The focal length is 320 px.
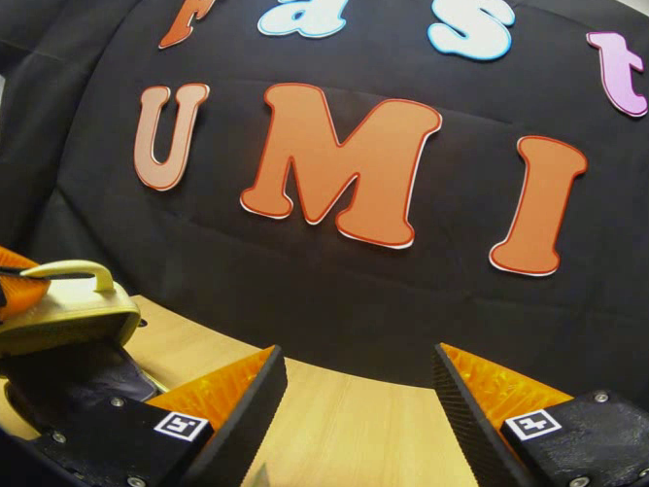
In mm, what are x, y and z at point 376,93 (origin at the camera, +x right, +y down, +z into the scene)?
(93, -318, 519)

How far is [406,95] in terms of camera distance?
505 mm

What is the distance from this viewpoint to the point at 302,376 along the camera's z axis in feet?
2.098

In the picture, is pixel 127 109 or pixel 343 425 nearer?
pixel 343 425

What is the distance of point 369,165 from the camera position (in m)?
0.541

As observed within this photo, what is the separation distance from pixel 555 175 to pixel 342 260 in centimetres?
45.1

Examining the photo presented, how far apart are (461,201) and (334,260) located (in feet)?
0.880

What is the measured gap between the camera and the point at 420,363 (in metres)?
0.603

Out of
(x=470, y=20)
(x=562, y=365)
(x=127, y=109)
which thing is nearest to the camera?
(x=470, y=20)

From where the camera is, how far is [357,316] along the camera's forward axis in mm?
616

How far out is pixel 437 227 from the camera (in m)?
0.532

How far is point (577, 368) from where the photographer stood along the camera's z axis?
49.4 centimetres

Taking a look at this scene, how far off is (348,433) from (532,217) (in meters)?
0.560

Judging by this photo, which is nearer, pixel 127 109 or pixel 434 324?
pixel 434 324

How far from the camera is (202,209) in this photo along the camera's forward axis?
0.666 metres

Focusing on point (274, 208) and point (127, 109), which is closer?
point (274, 208)

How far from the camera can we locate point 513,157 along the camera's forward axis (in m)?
0.468

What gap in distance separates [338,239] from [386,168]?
17.4cm

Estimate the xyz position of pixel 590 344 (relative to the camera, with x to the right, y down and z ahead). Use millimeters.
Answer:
(586, 288, 477)

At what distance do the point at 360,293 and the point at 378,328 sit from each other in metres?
0.094

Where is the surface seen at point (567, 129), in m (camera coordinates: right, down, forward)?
(0.462, -0.237, 0.422)

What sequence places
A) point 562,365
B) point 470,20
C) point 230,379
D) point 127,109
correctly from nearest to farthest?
1. point 230,379
2. point 470,20
3. point 562,365
4. point 127,109

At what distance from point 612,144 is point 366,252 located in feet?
1.905
